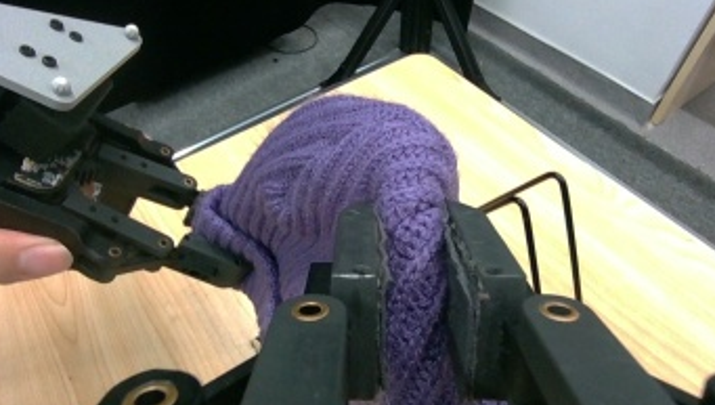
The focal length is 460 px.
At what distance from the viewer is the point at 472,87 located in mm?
535

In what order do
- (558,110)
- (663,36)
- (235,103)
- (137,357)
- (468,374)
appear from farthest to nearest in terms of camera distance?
(235,103) > (558,110) > (663,36) > (137,357) > (468,374)

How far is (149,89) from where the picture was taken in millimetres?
1445

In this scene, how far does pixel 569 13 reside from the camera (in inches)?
53.78

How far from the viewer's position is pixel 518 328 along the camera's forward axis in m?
0.07

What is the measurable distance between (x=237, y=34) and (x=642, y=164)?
1299 millimetres

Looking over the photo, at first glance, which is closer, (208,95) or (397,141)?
(397,141)

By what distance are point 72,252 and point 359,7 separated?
1828mm

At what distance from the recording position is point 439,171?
0.405 ft

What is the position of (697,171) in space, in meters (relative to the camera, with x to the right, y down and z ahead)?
(0.934, -0.086, 1.219)

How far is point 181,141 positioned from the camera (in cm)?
139.2

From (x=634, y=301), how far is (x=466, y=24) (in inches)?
49.42

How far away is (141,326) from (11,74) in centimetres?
25.6

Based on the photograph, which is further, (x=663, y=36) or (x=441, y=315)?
(x=663, y=36)

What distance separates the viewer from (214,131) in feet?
4.67

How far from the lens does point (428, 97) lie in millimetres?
526

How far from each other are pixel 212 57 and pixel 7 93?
1.46 m

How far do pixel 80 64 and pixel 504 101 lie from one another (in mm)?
1387

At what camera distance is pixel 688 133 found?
130.9 centimetres

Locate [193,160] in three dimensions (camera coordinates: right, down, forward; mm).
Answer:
(-170, -43, 479)

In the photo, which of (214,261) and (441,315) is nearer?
(441,315)

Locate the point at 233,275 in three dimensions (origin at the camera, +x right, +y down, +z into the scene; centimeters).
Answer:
(-6.2, 3.7, 22.9)

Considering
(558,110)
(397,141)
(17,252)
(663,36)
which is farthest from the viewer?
(558,110)
